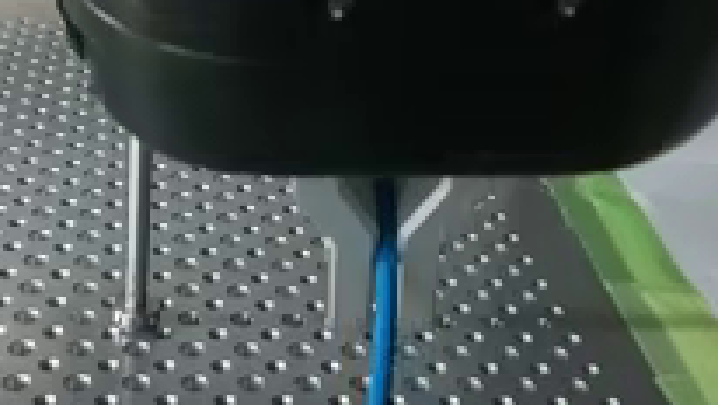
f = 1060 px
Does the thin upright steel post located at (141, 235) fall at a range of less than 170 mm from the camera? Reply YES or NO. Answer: NO.
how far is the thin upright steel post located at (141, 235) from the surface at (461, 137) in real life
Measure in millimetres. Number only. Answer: 295
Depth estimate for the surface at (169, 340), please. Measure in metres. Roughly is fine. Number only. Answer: 0.38
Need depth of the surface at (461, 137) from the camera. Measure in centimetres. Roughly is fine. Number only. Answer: 9
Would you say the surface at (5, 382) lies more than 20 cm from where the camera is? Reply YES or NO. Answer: YES.
